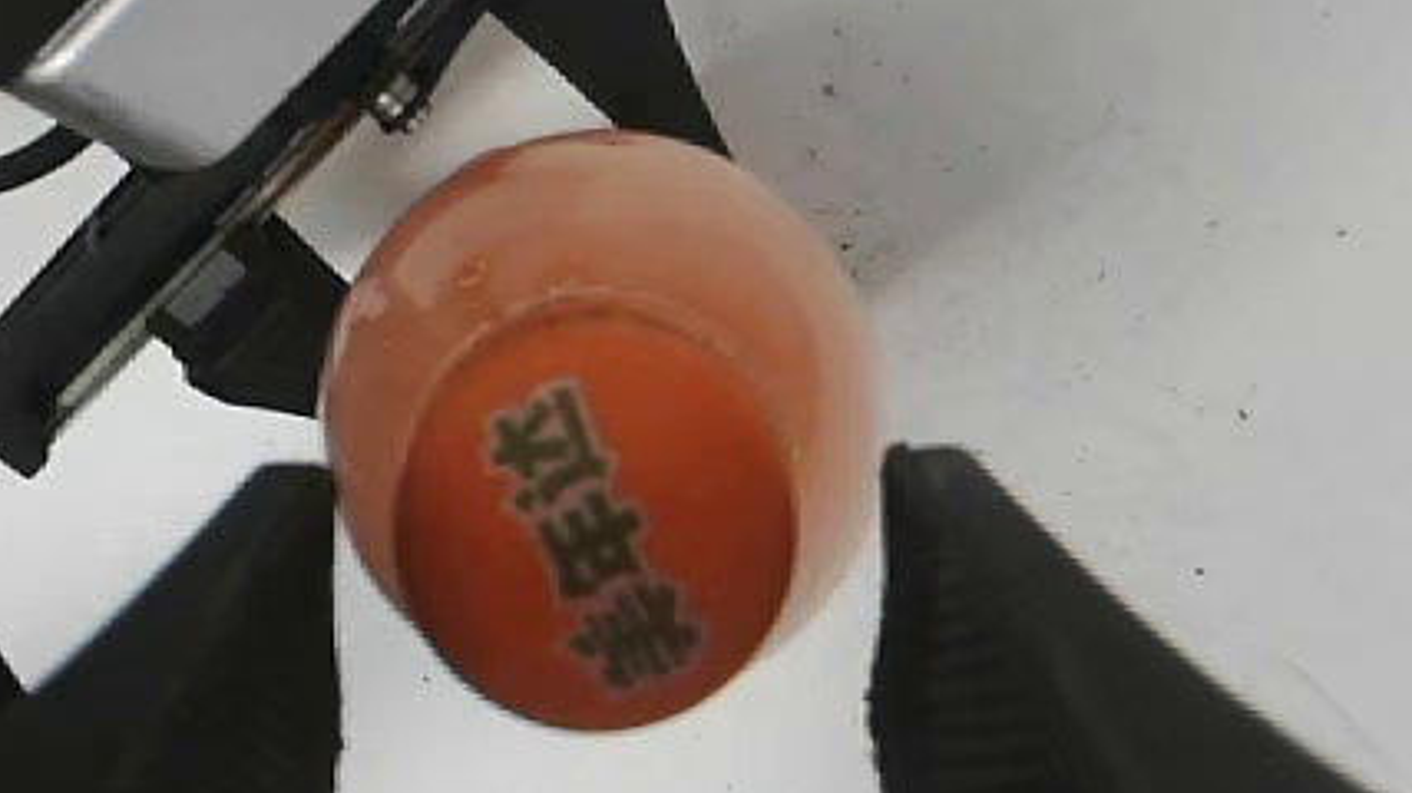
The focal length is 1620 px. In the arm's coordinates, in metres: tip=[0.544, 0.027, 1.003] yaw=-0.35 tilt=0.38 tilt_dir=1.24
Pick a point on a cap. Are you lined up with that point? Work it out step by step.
Cap: at (596, 533)
Spot straight below the gripper: (612, 584)
Offset right in the picture ≈ -0.001 m
Offset up in the picture ≈ 0.005 m
Picture right, in the arm's axes = (cos(yaw), sin(yaw)) = (cos(-0.35), sin(-0.35)) = (0.939, -0.343)
Picture up, in the arm's axes = (-sin(yaw), cos(yaw)) = (0.343, 0.939)
Move = offset right × picture right + offset up × picture up = -0.001 × (0.939, -0.343) + 0.005 × (0.343, 0.939) = (0.001, 0.005) m
New position = tip + move = (0.544, 0.027) + (0.001, 0.005) = (0.545, 0.032) m
Distance to move = √(0.001² + 0.005²) = 0.005 m
Lined up (within 0.02 m)? 0.005 < 0.02, so yes
